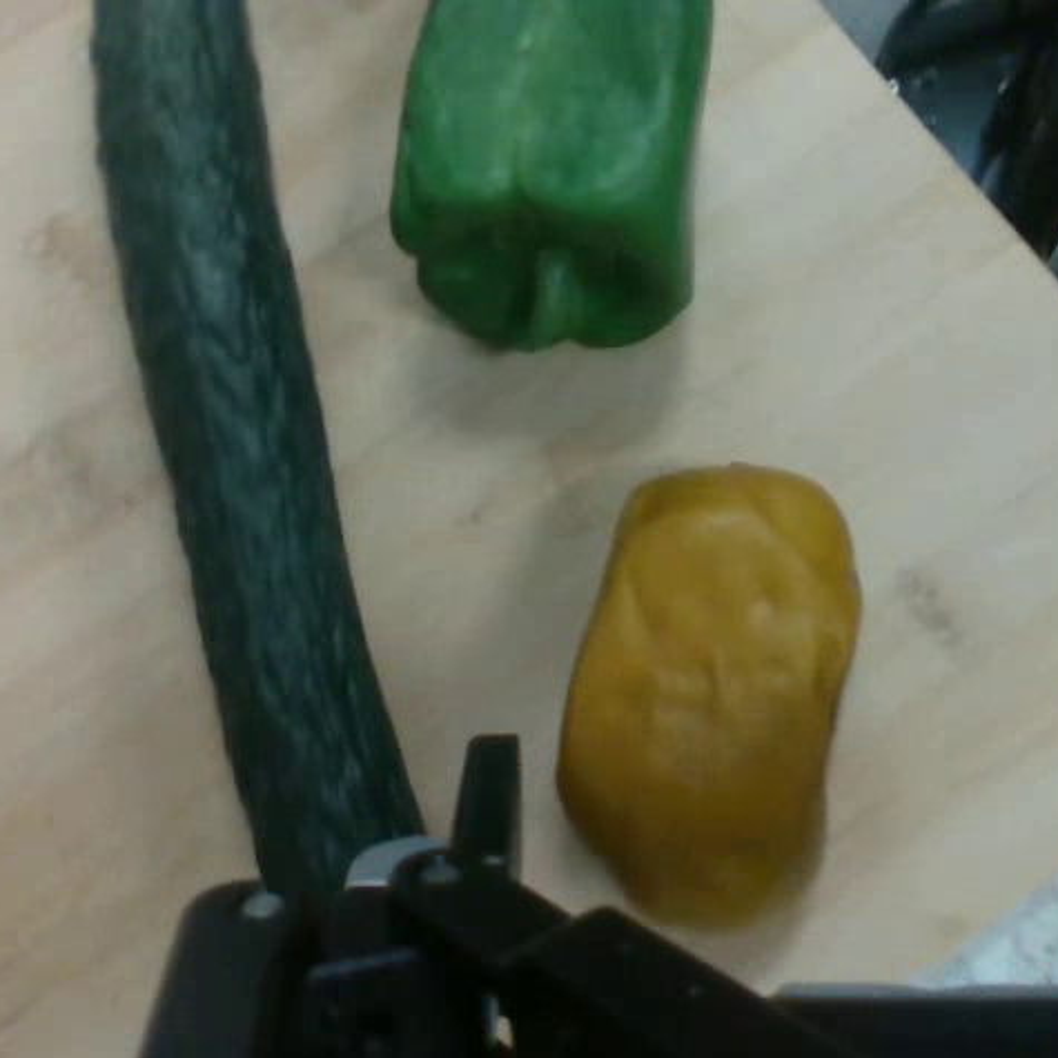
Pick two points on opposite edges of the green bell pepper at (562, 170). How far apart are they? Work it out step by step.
True span ≈ 6.2 cm
Edge pixels: (398, 158), (691, 181)
Span in the image = √((691 − 398)² + (181 − 158)²) = 294 px
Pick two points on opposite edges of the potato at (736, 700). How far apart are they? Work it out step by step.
True span ≈ 5.3 cm
Edge pixels: (573, 669), (836, 719)
Span in the image = √((836 − 573)² + (719 − 669)²) = 268 px
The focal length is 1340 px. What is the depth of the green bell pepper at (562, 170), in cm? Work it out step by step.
Depth = focal length × true span ÷ span in the image = 1340 × 6.2 ÷ 294 = 28.3 cm
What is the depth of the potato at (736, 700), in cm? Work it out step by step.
Depth = focal length × true span ÷ span in the image = 1340 × 5.3 ÷ 268 = 26.5 cm
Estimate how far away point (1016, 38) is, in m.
0.884
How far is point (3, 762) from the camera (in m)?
0.323
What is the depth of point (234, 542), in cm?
28.7
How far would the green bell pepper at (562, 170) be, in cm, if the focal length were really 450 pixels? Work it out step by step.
Depth = focal length × true span ÷ span in the image = 450 × 6.2 ÷ 294 = 9.5 cm
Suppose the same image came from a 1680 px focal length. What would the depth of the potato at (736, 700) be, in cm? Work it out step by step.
Depth = focal length × true span ÷ span in the image = 1680 × 5.3 ÷ 268 = 33.2 cm
